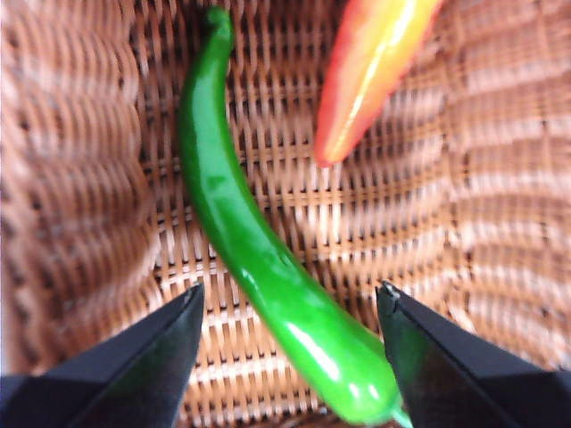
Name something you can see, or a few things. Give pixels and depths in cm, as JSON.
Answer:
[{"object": "basket", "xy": [80, 178], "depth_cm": 12.7}, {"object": "glossy green pepper", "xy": [259, 259], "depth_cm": 14.5}]

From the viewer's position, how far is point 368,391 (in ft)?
0.476

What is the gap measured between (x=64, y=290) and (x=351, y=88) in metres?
0.118

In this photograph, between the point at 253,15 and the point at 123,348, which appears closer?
the point at 123,348

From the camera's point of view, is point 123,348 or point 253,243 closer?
point 123,348

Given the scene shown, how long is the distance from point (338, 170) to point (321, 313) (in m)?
0.065

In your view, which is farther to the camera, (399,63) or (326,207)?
(326,207)

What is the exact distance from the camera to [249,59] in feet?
0.554

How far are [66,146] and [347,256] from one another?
0.117 m

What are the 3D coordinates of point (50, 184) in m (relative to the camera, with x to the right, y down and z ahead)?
(-0.068, -0.009, 0.115)

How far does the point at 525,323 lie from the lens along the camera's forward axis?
0.540 feet

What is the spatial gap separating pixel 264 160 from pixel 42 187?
84 mm

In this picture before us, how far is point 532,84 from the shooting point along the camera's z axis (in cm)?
15.4

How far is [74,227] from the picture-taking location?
0.404 ft

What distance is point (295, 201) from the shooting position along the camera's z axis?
0.579 ft

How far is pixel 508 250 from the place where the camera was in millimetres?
168

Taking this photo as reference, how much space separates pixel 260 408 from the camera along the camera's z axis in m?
0.180

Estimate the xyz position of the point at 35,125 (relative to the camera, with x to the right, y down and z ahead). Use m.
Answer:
(-0.070, -0.025, 0.112)
